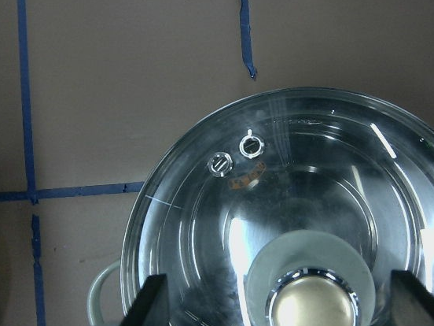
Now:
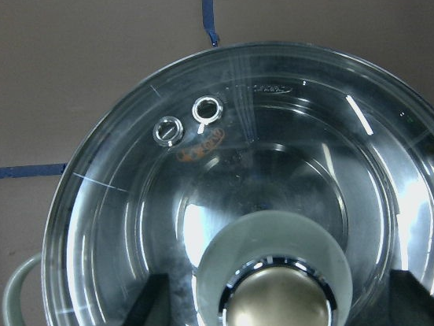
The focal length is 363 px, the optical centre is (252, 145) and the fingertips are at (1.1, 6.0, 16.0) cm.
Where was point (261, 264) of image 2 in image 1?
[299, 274]
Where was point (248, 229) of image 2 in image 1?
[287, 245]
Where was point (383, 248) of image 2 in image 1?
[409, 260]
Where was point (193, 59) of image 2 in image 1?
[239, 103]
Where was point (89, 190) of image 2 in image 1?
[155, 211]
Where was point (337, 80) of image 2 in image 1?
[361, 116]
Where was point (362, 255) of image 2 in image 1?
[390, 266]
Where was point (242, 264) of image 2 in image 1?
[283, 274]
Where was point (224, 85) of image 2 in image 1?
[264, 121]
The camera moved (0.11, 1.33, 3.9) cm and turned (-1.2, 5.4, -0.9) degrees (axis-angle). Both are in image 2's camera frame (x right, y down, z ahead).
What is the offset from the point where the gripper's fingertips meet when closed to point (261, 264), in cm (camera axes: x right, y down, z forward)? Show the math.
Same point in image 1: (299, 274)
Lens distortion: small
With the camera's turn undone = (299, 274) rotated by (1.2, -5.4, 0.9) degrees = (262, 265)
Disparity in x = 262 − 261 = 1 px, too small to triangulate
Estimated depth ≈ 13.6 cm
Right of the camera = (x − centre x) × depth ÷ focal length = (261 − 252) × 13.6 ÷ 363 = 0.3 cm
Down from the camera = (y − centre y) × depth ÷ focal length = (264 − 145) × 13.6 ÷ 363 = 4.5 cm
Offset = (right, down, depth) − fingertips = (0.3, 4.5, 13.6) − (1.1, 6.0, 16.0) = (-0.8, -1.5, -2.4) cm
Between the fingers? maybe
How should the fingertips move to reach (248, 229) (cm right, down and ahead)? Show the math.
Same point in image 1: (287, 245)
Lens distortion: small
With the camera's turn undone = (287, 245) rotated by (1.2, -5.4, 0.9) degrees = (251, 237)
Disparity in y = 237 − 229 = 8 px, too small to triangulate
Estimated depth ≈ 15.5 cm
Right of the camera = (x − centre x) × depth ÷ focal length = (248 − 252) × 15.5 ÷ 363 = -0.2 cm
Down from the camera = (y − centre y) × depth ÷ focal length = (229 − 145) × 15.5 ÷ 363 = 3.6 cm
Offset = (right, down, depth) − fingertips = (-0.2, 3.6, 15.5) − (1.1, 6.0, 16.0) = (-1.3, -2.4, -0.5) cm
Between the fingers? no
